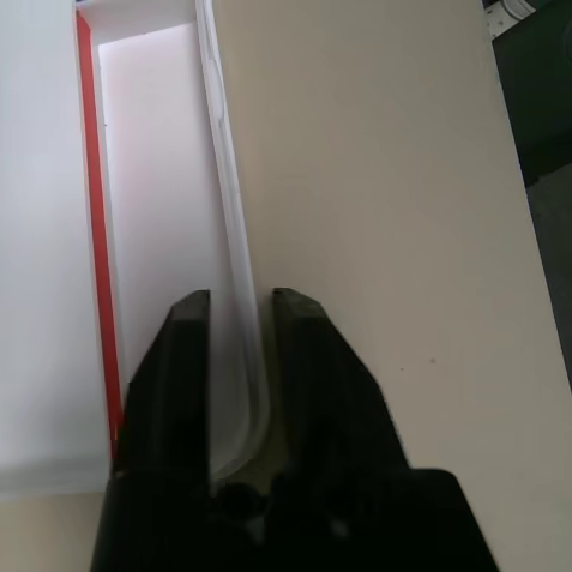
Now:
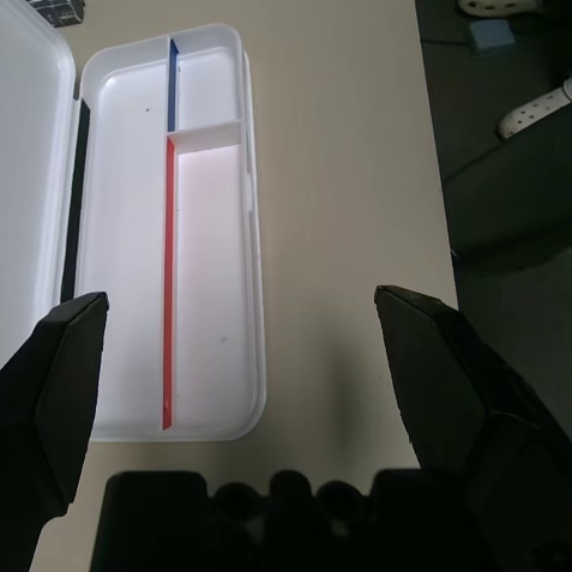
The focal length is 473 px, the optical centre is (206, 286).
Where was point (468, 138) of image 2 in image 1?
hidden
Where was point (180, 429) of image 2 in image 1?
hidden
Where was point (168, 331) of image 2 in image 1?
[107, 310]
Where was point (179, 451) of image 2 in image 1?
hidden
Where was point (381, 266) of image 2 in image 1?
[419, 188]
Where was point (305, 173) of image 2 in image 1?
[292, 57]
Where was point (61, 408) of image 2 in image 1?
on the gripper
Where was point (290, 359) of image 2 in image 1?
hidden
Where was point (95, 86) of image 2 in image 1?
out of view
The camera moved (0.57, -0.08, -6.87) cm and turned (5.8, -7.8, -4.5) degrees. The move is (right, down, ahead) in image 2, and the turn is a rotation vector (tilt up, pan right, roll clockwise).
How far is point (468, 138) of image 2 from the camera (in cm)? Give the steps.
In image 1: hidden, so can't triangulate
Depth: about 97.4 cm
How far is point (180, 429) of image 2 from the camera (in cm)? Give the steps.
In image 1: hidden, so can't triangulate
Depth: about 18.5 cm
